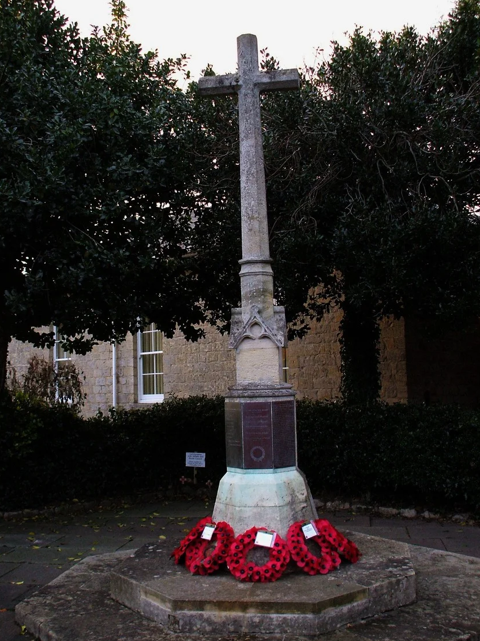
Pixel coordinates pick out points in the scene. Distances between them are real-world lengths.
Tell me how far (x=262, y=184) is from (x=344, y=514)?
16.9ft

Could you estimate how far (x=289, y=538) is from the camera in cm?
497

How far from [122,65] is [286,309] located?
4015 millimetres

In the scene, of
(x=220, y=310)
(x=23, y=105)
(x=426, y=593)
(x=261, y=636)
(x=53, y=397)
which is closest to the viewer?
(x=261, y=636)

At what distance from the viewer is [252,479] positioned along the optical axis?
5.17 meters

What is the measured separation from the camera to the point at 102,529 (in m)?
8.24

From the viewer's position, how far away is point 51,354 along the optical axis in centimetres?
1952

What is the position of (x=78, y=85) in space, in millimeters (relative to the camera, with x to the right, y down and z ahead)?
(-2054, -2984, 8020)

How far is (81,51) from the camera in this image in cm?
903

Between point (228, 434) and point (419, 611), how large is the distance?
2010 millimetres

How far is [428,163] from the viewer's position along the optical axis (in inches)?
314

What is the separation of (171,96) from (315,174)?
2411 mm

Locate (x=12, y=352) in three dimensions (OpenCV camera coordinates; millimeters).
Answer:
(-7532, 1064, 20946)

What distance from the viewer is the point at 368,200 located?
809 cm

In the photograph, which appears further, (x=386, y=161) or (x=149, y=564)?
(x=386, y=161)

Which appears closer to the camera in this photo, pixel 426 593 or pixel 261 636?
pixel 261 636

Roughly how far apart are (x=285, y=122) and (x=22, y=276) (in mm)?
4210

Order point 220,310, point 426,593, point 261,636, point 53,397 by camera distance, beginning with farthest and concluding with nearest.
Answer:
point 53,397 → point 220,310 → point 426,593 → point 261,636

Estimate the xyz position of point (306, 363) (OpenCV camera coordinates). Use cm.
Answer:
(139, 90, 1320)

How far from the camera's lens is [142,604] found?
473 centimetres

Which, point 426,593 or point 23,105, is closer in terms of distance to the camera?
point 426,593

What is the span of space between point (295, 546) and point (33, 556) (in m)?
3.55

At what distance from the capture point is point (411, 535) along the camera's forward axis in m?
7.50
